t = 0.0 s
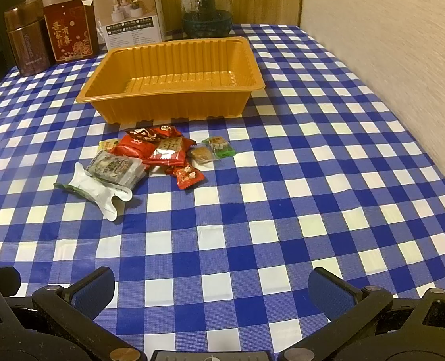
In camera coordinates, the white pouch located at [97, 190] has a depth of 32.3 centimeters.
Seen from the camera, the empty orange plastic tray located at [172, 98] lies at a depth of 40.5 centimeters.
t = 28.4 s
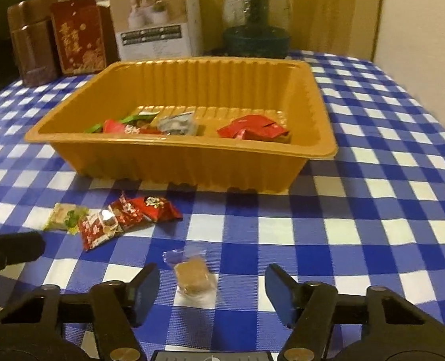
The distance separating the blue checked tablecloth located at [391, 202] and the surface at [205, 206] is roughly 17.2 centimeters.
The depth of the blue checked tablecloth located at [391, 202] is 24.6 centimeters.
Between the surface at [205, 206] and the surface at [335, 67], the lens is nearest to the surface at [205, 206].
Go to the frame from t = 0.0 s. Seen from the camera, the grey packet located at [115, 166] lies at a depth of 34.6 centimeters.
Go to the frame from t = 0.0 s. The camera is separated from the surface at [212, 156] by 37.0 centimeters.
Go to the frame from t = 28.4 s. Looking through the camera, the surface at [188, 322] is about 16.8 centimeters away.
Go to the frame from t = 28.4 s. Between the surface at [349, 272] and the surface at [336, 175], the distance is 11.1 centimeters.
